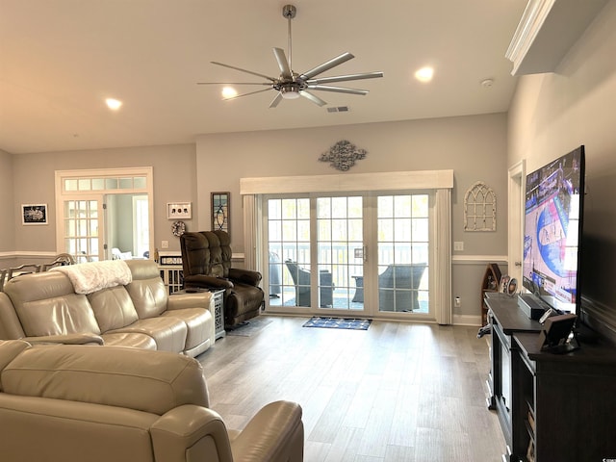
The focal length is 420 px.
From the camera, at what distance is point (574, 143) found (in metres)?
2.74

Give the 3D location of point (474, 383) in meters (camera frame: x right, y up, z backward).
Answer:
(1.40, -1.28, -3.54)

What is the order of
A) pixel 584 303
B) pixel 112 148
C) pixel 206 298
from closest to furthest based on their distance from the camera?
1. pixel 584 303
2. pixel 206 298
3. pixel 112 148

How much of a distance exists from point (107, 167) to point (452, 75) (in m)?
5.74

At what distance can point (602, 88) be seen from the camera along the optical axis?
2.28m

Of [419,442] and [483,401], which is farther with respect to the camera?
[483,401]

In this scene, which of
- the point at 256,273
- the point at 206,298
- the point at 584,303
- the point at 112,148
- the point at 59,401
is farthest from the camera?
the point at 112,148

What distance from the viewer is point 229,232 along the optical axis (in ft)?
21.3

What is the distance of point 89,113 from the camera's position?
6.05 m

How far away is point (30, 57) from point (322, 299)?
4.67m

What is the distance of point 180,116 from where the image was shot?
19.8 feet

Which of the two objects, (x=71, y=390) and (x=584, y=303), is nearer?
(x=71, y=390)

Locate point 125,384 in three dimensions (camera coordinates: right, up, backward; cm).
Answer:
(-49, -42, -115)

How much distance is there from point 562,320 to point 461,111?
13.6ft

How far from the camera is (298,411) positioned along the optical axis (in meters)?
1.66

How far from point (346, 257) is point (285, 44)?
3.06 meters

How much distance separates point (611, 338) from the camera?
203 centimetres

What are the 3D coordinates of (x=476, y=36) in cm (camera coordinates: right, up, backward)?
(157, 182, -394)

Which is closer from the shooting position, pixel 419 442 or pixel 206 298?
pixel 419 442

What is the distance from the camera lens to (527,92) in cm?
409

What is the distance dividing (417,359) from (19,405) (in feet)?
12.0

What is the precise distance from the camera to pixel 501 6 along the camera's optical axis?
3508mm

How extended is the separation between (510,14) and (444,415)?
130 inches
